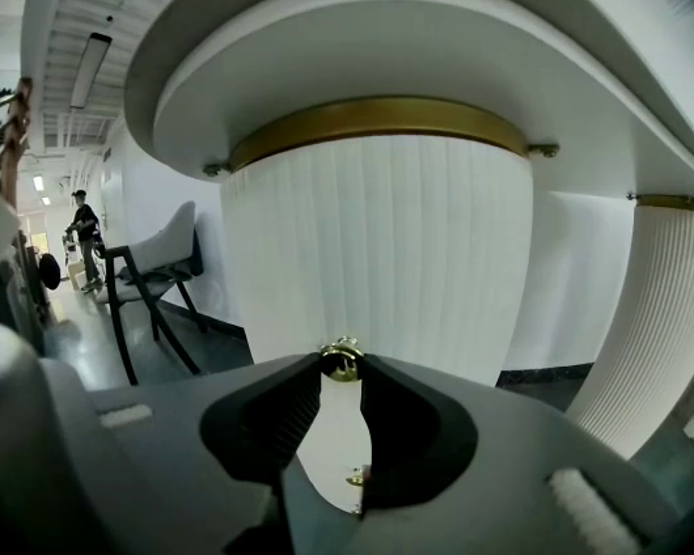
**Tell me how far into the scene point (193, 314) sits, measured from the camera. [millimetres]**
around 1019 millimetres

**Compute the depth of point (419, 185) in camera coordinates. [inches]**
around 3.7 inches

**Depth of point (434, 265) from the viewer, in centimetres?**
around 10.5 centimetres

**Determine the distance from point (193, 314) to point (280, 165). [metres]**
around 1.320 metres

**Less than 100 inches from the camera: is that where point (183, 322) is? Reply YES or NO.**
YES

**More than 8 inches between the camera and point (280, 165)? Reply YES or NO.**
NO

